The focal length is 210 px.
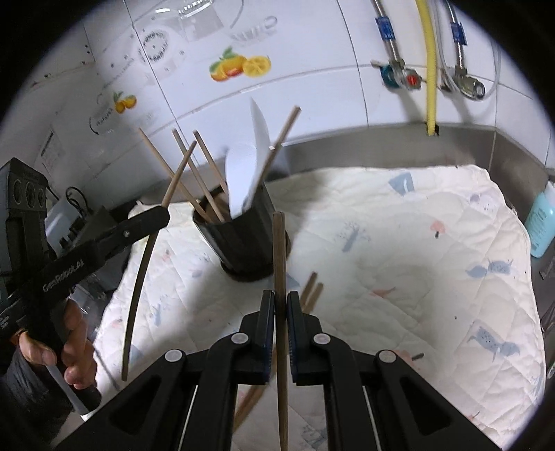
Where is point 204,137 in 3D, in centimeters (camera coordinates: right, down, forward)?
(-13.8, -18.9, 34.6)

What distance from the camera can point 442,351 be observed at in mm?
150

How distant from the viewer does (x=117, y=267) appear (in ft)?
1.293

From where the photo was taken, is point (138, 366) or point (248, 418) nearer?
point (248, 418)

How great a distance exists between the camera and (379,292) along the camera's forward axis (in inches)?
8.92

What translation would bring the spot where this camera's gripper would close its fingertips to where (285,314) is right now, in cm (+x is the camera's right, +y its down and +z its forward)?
(0.3, 0.7, -1.1)

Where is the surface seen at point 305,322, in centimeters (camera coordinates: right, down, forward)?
(1.2, 3.8, 9.3)

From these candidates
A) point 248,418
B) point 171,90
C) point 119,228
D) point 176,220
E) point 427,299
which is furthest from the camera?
point 176,220

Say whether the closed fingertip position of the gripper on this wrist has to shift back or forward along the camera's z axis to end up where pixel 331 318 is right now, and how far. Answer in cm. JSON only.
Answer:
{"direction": "forward", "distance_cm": 9.7}

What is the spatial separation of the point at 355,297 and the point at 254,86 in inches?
13.51

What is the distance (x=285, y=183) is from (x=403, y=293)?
0.263 metres

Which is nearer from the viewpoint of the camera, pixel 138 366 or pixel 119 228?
pixel 119 228

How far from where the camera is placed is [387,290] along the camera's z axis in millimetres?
224

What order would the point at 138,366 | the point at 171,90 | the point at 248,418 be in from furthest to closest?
the point at 171,90 > the point at 138,366 > the point at 248,418

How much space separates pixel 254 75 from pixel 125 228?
0.296 meters

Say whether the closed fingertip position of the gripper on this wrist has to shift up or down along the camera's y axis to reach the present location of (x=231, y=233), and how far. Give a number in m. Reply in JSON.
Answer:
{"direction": "up", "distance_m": 0.042}

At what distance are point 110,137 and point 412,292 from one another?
0.628 metres

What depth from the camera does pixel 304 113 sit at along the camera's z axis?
1.006 feet

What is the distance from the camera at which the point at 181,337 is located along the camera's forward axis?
26.0 cm

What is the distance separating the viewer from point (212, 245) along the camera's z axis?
263 millimetres

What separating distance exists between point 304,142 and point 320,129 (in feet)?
0.134

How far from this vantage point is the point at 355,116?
29.8 centimetres

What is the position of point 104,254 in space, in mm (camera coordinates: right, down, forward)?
(-110, 10, 101)

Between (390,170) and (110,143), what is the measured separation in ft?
1.944

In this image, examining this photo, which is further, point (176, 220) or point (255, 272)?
point (176, 220)

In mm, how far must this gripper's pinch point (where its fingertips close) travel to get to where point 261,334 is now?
50

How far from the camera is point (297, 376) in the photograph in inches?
2.57
